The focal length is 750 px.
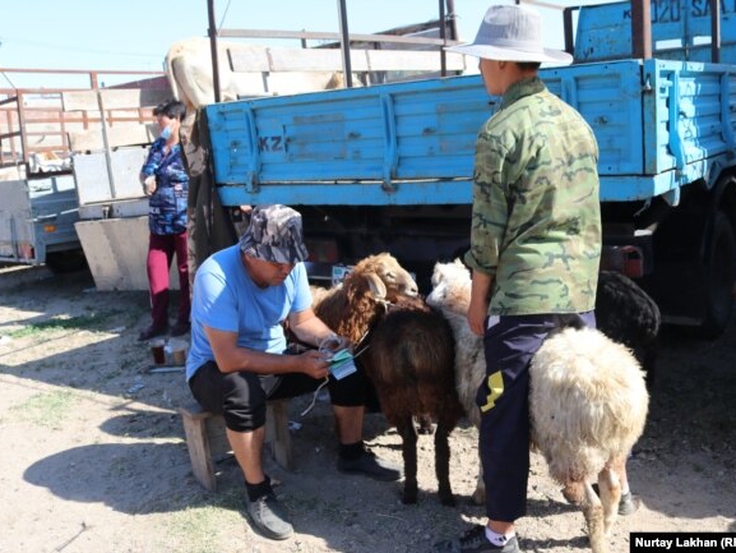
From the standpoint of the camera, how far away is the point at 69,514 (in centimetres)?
381

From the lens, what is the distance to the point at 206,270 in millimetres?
3554

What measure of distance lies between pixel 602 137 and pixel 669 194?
1.73 feet

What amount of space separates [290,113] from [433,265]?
1.42 meters

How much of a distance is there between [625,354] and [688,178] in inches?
66.5

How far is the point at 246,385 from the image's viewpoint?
3.52 m

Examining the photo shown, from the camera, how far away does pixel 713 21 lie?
586cm

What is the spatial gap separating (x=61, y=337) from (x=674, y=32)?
23.2ft

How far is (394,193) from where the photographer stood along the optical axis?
4635mm

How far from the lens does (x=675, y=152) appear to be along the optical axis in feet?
12.9

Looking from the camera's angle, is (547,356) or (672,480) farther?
(672,480)

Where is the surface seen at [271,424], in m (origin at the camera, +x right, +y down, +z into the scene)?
(-0.53, 0.82, 4.15)

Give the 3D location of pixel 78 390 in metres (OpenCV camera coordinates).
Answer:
(-2.22, 0.87, 5.75)

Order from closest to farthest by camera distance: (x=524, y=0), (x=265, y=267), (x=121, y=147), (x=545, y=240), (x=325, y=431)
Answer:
(x=545, y=240) → (x=265, y=267) → (x=325, y=431) → (x=524, y=0) → (x=121, y=147)

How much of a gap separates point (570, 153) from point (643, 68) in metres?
1.28

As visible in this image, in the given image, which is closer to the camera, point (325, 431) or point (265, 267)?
point (265, 267)

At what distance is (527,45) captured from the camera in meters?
2.71

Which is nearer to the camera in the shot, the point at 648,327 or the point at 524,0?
the point at 648,327

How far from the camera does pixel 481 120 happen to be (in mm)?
4229

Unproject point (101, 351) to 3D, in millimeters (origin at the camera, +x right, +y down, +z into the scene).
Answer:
(-2393, 676, 6740)

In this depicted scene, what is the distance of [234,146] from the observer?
220 inches

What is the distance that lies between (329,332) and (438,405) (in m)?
0.71

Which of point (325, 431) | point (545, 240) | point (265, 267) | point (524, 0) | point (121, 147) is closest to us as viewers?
point (545, 240)
